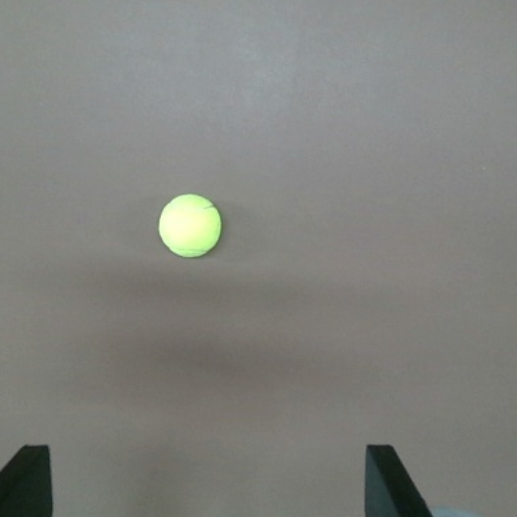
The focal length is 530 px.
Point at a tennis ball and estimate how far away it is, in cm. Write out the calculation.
Pixel: (189, 219)
Endpoints: (190, 194), (190, 256)
Size in pixels = 256 - 194 = 62 px
True size ≈ 6.5 cm
Depth = focal length * true size / size in pixels = 530 * 6.5 / 62 = 55.6 cm
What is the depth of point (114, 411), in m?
0.642
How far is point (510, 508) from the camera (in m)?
0.662
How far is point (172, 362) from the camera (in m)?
0.630
